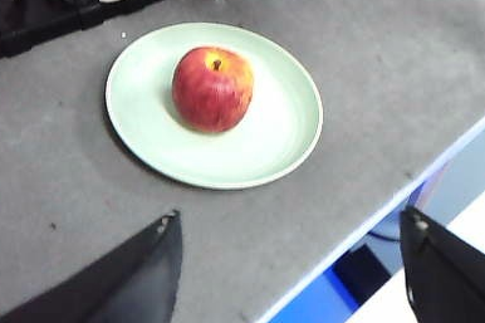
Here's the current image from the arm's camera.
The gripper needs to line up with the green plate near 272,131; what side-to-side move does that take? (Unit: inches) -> 0.8in to the left
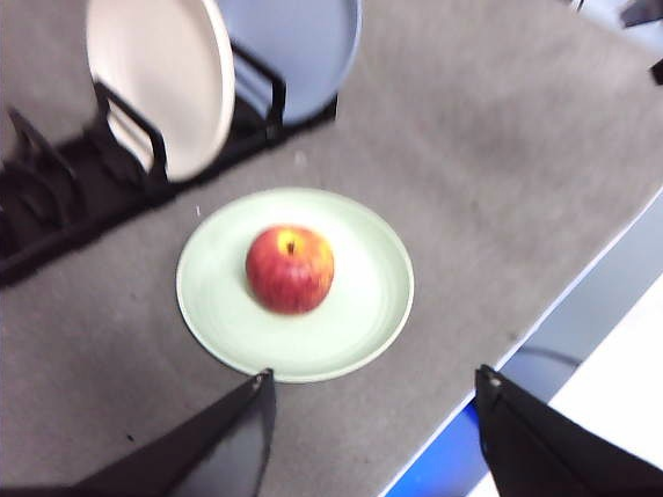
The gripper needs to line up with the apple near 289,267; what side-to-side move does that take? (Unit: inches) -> 2.7in to the left
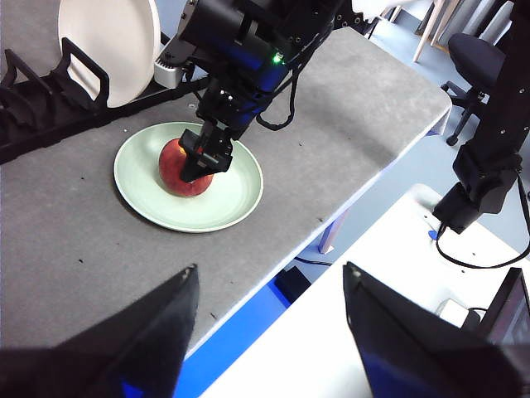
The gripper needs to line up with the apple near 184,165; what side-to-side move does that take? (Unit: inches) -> 4.2in to the left
